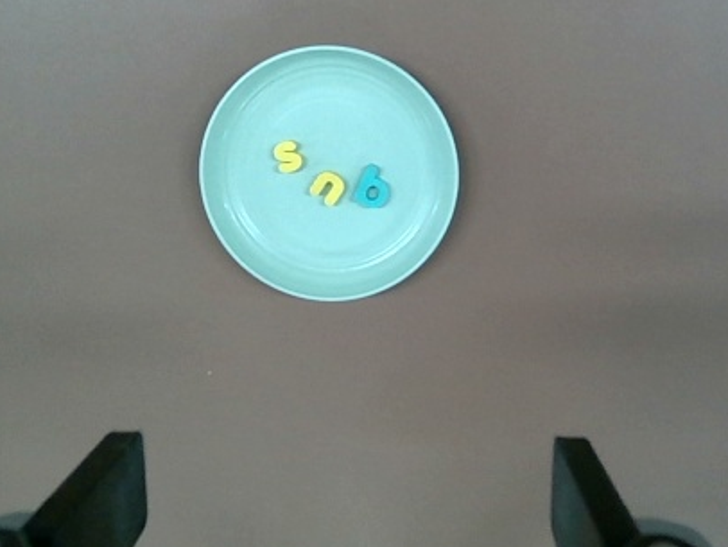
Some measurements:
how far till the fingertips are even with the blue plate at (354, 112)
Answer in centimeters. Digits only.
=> 39.2
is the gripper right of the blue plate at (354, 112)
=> Yes
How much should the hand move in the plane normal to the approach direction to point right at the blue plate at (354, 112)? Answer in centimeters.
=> left 2.2, up 8.4
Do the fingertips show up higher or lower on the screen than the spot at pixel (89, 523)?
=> Higher
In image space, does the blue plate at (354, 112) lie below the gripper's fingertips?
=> No
